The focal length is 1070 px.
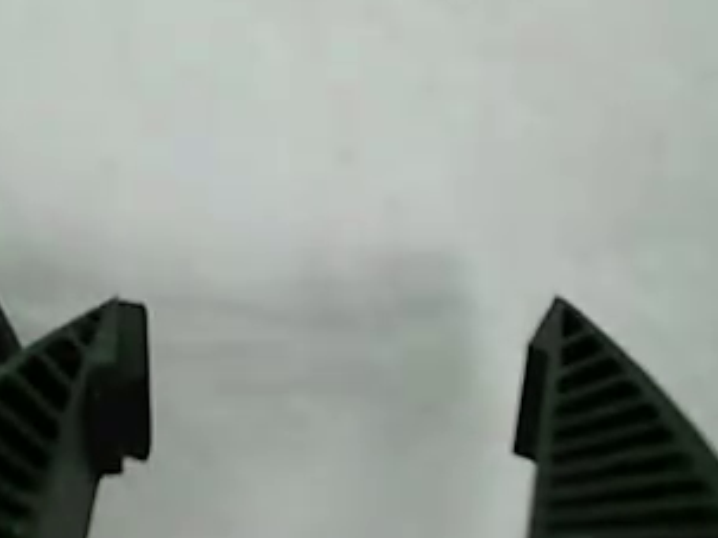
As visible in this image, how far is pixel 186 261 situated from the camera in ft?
0.475

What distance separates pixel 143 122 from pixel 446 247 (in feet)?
0.146

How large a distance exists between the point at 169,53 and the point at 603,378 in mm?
72

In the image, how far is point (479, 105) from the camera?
144 millimetres

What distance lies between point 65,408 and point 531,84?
0.075m

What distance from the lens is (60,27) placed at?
146mm

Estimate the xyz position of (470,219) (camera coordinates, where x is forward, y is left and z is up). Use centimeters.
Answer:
(14.4, -1.4, 0.7)

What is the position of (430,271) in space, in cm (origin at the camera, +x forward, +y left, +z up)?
(14.4, -0.9, 0.0)

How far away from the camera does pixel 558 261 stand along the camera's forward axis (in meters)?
0.144

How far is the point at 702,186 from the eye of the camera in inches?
5.64

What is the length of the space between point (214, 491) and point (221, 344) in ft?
0.063

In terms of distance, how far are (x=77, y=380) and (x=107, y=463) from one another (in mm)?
11

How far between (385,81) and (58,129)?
4.6cm

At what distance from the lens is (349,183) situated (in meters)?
0.144

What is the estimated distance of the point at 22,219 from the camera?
145 mm

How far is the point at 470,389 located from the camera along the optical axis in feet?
0.471

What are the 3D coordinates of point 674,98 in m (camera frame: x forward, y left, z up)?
(0.143, -0.040, 0.022)

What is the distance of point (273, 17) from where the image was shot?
14.5 cm
